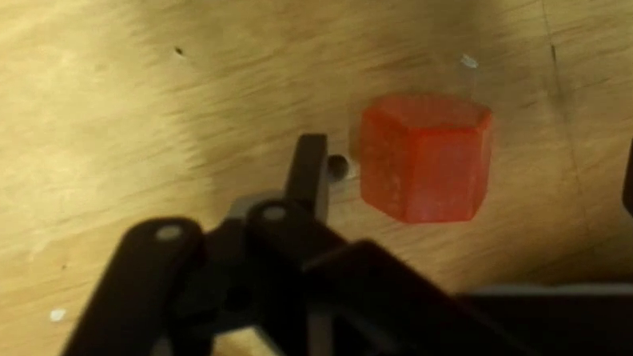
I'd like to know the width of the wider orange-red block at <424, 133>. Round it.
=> 4 centimeters
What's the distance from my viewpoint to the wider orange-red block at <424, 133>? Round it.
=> 16 centimeters
